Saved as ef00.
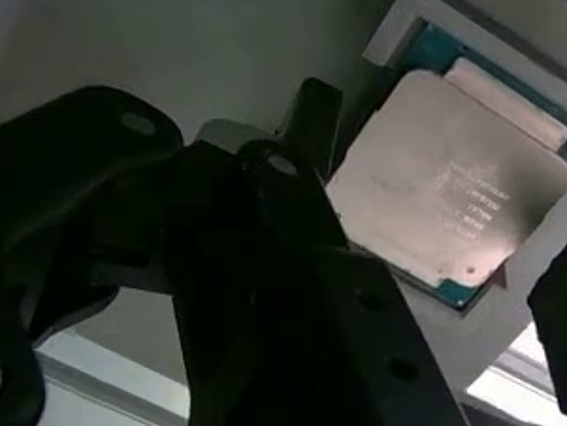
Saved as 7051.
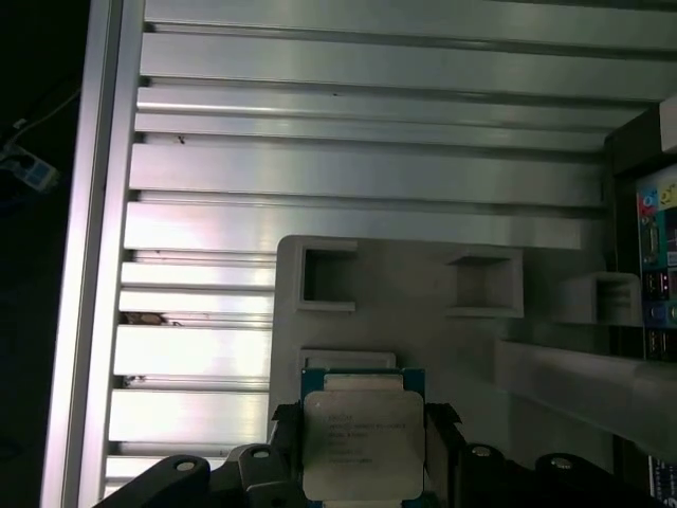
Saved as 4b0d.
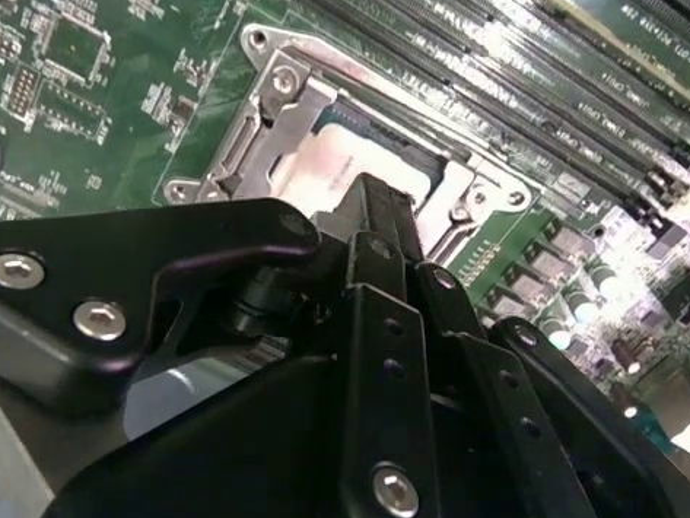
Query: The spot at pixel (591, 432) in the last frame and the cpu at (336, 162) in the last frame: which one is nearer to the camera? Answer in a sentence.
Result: Between the spot at pixel (591, 432) in the last frame and the cpu at (336, 162) in the last frame, the lens is nearest to the spot at pixel (591, 432) in the last frame.
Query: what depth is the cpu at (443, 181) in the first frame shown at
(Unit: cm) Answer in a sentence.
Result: The scene depth at the cpu at (443, 181) in the first frame shown is 15.5 centimeters.
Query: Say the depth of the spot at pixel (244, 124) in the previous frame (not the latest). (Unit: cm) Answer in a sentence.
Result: The spot at pixel (244, 124) in the previous frame (not the latest) appears at a camera distance of 28.1 centimeters.
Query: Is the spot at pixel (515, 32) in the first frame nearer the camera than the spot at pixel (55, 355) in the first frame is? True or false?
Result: True
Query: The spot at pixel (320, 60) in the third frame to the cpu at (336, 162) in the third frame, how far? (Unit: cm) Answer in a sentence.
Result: The distance of the spot at pixel (320, 60) in the third frame from the cpu at (336, 162) in the third frame is about 3.1 centimeters.
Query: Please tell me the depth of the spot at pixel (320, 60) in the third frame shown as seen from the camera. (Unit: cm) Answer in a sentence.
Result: Measured from the camera, the spot at pixel (320, 60) in the third frame shown is 16.7 centimeters away.
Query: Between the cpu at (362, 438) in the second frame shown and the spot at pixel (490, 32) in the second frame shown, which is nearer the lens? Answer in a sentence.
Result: Of the spot at pixel (490, 32) in the second frame shown and the cpu at (362, 438) in the second frame shown, nearest the camera position is the cpu at (362, 438) in the second frame shown.
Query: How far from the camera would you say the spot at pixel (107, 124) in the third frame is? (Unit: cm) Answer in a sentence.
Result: The camera sees the spot at pixel (107, 124) in the third frame at a depth of 18.0 centimeters.
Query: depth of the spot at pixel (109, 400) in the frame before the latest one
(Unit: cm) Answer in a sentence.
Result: From where the picture was taken, the spot at pixel (109, 400) in the frame before the latest one is about 25.7 centimeters away.
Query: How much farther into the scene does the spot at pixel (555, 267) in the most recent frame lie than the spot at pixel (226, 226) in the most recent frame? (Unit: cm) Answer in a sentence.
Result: The front-to-back separation from the spot at pixel (226, 226) in the most recent frame back to the spot at pixel (555, 267) in the most recent frame is 9.7 centimeters.
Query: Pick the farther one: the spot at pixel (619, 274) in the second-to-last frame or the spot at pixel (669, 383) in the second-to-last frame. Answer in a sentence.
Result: Of the spot at pixel (619, 274) in the second-to-last frame and the spot at pixel (669, 383) in the second-to-last frame, the one farther from the camera is the spot at pixel (619, 274) in the second-to-last frame.
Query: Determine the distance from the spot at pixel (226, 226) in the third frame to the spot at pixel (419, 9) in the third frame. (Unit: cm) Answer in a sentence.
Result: From the spot at pixel (226, 226) in the third frame to the spot at pixel (419, 9) in the third frame it is 9.7 centimeters.
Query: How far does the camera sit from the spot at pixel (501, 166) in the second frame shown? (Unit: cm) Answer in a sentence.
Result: Seen from the camera, the spot at pixel (501, 166) in the second frame shown lies at a depth of 28.5 centimeters.
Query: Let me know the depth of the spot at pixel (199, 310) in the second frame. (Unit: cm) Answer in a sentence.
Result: The z-distance from the camera to the spot at pixel (199, 310) in the second frame is 26.7 centimeters.
